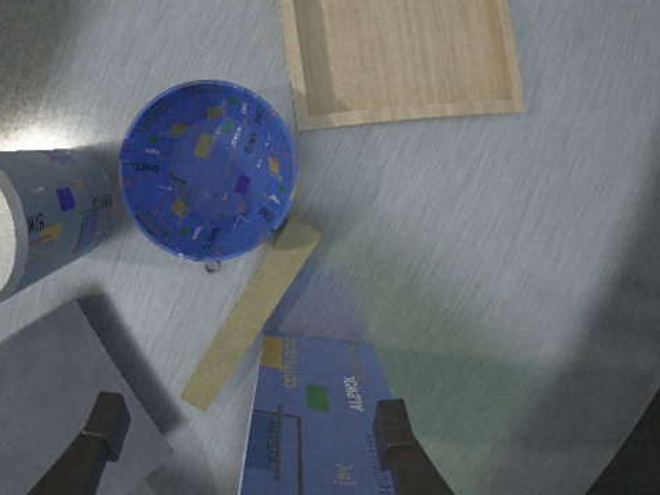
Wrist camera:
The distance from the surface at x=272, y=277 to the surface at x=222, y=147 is 0.08 meters.
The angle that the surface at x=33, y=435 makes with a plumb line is 41 degrees.
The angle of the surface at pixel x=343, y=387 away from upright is 0 degrees.
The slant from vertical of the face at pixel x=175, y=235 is 14 degrees.
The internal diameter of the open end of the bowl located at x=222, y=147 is 0.09 meters.
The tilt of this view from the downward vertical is 13 degrees.
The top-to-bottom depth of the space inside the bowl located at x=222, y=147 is 0.04 meters.
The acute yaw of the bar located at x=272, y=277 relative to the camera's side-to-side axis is 57 degrees.
